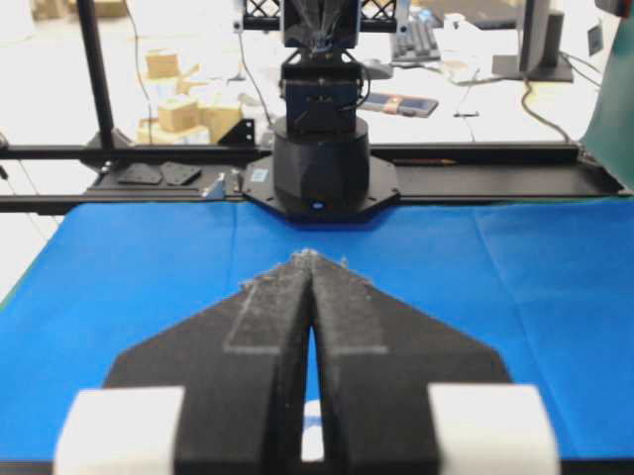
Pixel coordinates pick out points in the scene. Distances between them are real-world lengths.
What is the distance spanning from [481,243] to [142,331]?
0.387 m

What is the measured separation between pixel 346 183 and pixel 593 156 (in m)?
0.375

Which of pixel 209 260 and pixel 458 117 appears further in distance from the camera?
pixel 458 117

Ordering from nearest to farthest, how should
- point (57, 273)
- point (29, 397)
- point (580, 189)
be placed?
1. point (29, 397)
2. point (57, 273)
3. point (580, 189)

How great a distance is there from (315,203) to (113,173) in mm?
304

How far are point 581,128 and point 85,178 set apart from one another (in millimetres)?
825

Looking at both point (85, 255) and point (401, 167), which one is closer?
point (85, 255)

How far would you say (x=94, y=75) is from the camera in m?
0.880

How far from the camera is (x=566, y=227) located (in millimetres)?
766

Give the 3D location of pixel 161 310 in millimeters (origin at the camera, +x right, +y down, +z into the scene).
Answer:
(-144, 60, 615)

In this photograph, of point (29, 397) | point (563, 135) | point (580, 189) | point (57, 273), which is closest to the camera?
point (29, 397)

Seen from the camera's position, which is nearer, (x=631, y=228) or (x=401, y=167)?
(x=631, y=228)

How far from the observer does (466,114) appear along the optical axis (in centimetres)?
117.2

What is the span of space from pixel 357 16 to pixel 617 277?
0.388 metres

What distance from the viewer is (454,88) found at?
1315 millimetres

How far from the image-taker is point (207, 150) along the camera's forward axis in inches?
36.74

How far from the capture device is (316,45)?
691 mm

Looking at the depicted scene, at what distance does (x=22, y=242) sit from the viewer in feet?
2.573

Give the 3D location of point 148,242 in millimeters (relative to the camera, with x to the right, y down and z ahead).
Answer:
(-185, -5, 723)

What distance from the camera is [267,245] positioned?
0.722 metres

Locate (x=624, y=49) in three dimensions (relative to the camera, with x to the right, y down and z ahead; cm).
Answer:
(39.8, -25.3, 82.0)

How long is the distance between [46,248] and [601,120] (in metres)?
0.726

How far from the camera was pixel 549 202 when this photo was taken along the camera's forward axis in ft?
2.670
